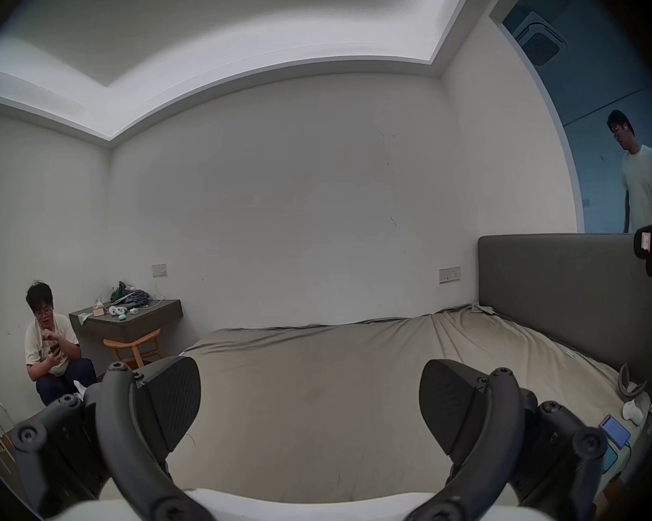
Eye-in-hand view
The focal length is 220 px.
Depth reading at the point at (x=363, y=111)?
approximately 4.3 feet
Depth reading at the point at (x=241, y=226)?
approximately 4.6 feet
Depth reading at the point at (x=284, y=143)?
approximately 4.4 feet
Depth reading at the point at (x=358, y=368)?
approximately 2.9 feet
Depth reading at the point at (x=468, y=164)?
approximately 4.3 feet
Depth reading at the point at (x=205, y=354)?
approximately 3.4 feet
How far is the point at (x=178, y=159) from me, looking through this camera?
approximately 4.5 feet
